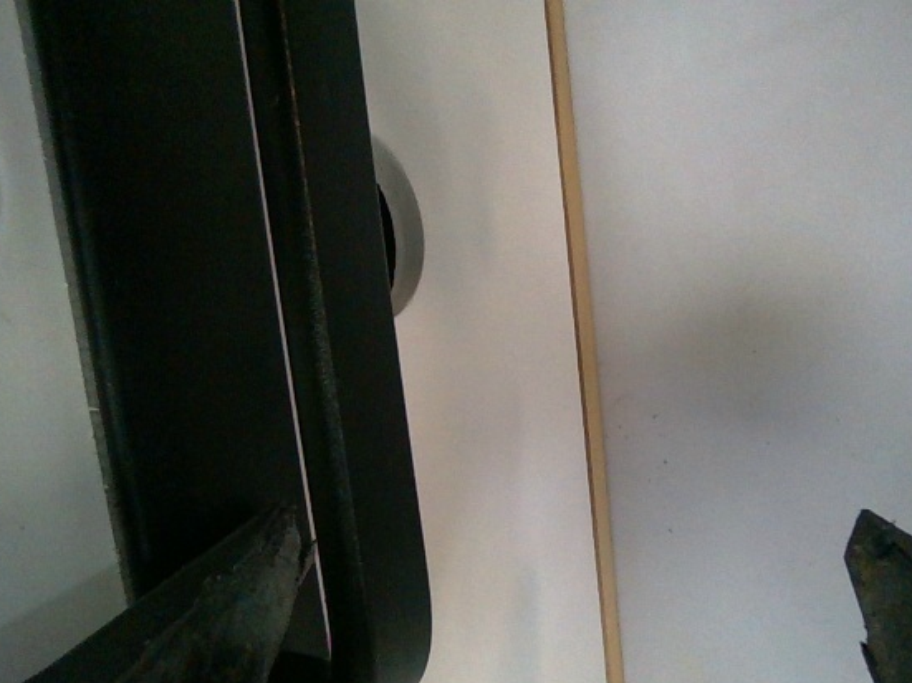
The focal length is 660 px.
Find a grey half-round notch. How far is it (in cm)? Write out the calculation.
Position in the image: (399, 222)
Opposite edges: (393, 152), (411, 300)
Span in pixels = √((411 - 393)² + (300 - 152)²) = 149 px
Actual span ≈ 3.0 cm
Depth = focal length · actual span / span in pixels = 660 · 3.0 / 149 = 13.3 cm
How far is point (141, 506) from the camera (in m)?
0.082
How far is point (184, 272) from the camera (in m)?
0.079
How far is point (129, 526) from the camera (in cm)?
8.3
